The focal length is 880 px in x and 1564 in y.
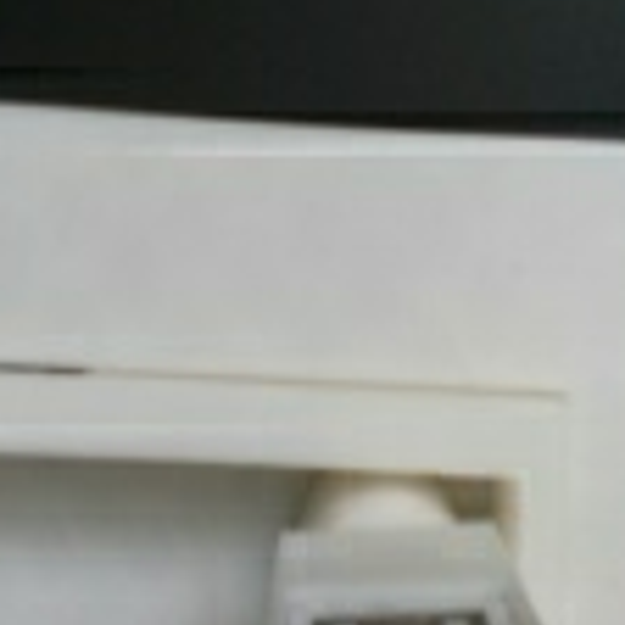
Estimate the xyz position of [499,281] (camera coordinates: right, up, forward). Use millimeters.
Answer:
(26, 2, 122)

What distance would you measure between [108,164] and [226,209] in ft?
0.053

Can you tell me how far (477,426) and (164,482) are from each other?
2.19 inches

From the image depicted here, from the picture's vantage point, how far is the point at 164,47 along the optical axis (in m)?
0.151

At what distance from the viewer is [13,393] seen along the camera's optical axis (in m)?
0.124

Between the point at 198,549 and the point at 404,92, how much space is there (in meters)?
0.056

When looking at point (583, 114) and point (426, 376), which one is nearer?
point (426, 376)

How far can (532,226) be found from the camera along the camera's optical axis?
0.400 feet

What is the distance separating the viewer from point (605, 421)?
12.3 cm

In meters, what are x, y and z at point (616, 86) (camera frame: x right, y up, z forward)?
(0.052, 0.022, 0.149)

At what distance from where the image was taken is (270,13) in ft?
0.493

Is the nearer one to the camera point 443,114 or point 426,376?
point 426,376

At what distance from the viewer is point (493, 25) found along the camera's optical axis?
149 mm

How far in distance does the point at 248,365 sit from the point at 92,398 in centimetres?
2.2

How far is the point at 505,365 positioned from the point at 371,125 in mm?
40

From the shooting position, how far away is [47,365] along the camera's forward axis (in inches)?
4.88

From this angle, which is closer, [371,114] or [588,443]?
[588,443]

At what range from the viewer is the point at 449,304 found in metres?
0.123

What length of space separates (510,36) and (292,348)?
0.054 m

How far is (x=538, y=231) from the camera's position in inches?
4.80

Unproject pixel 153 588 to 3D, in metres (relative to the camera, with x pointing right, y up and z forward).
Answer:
(-0.027, -0.026, 0.151)
